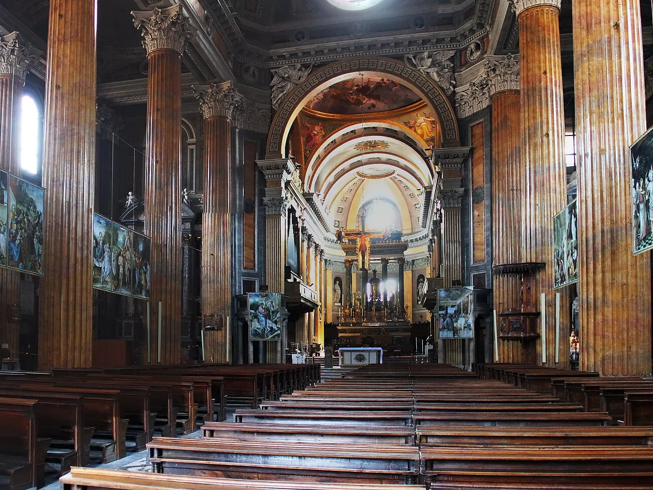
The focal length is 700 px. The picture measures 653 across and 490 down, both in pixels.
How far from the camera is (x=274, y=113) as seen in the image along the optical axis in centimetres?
2622

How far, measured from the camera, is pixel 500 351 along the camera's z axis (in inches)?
685

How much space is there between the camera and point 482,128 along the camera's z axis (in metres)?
24.3

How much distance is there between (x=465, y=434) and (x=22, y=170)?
18.5m

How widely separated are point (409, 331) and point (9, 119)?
2899 cm

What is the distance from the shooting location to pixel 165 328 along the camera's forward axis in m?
16.5

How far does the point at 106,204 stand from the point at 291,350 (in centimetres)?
915

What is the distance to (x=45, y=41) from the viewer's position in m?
20.5

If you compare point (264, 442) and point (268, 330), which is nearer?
point (264, 442)

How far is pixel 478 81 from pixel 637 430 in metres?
21.4

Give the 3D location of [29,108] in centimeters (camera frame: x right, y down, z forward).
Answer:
(-909, -420, 2105)

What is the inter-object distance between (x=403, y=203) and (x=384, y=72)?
27993mm

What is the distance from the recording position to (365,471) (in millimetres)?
2889

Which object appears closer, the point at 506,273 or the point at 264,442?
the point at 264,442

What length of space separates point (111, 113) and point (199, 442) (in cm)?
2413

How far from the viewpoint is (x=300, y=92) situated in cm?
2610

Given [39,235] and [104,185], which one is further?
[104,185]

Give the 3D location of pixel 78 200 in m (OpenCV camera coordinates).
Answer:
(-4.40, -0.79, 12.20)

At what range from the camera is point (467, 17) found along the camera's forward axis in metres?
24.4

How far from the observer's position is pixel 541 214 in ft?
51.9

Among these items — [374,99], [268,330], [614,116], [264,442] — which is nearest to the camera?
[264,442]

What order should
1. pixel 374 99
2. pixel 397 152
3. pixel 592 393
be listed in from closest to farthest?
pixel 592 393, pixel 374 99, pixel 397 152

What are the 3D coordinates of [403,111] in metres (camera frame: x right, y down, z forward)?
(3.85, -6.72, 35.11)
